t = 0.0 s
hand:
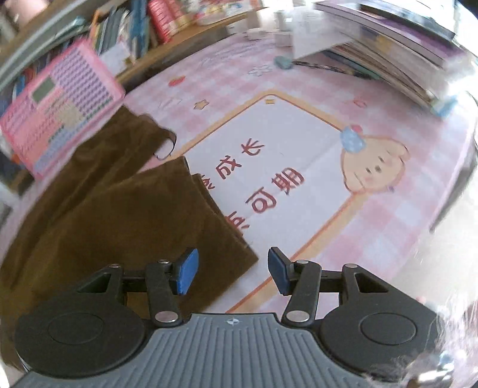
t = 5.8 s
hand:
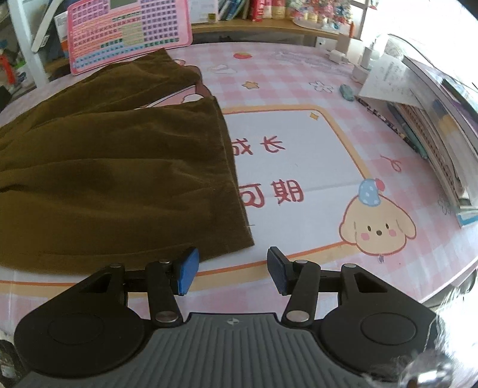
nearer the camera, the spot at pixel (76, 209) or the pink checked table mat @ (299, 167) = the spot at pixel (76, 209)
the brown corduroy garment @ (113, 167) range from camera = 0.20m
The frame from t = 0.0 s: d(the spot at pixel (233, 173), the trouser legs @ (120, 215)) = 0.13m
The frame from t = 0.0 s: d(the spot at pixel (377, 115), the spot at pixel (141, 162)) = 0.34m
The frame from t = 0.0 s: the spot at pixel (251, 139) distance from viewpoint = 0.27m
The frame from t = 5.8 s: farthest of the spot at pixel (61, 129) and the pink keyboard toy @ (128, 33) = the pink keyboard toy @ (128, 33)
